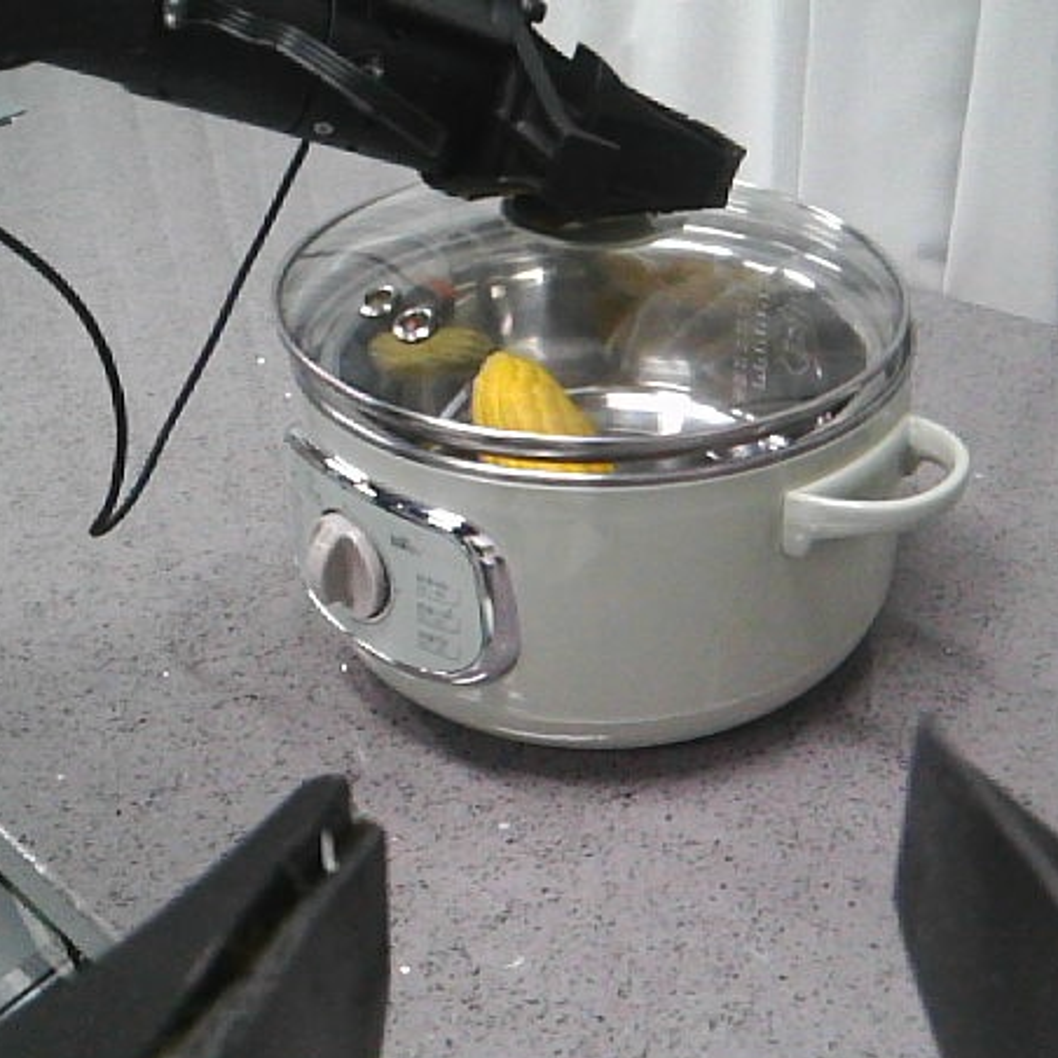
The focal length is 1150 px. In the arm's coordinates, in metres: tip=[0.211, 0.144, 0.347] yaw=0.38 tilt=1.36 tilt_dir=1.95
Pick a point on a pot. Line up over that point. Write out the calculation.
Pot: pixel (600, 588)
Spot straight below the gripper: below the image
Error right in the image ~ -0.011 m
Error up in the image ~ 0.222 m
Image right, in the arm's axes = (cos(yaw), sin(yaw)) = (cos(0.38), sin(0.38)) = (0.929, 0.371)
Image up, in the arm's axes = (-sin(yaw), cos(yaw)) = (-0.371, 0.929)
Move = error right * image right + error up * image up = -0.011 * (0.929, 0.371) + 0.222 * (-0.371, 0.929) = (-0.093, 0.202) m
Target = tip + move = (0.211, 0.144) + (-0.093, 0.202) = (0.118, 0.346) m
Distance to move = sqrt((-0.093)**2 + 0.202**2) = 0.222 m
Lined up before moving (within 0.02 m)? 0.222 >= 0.02, so no
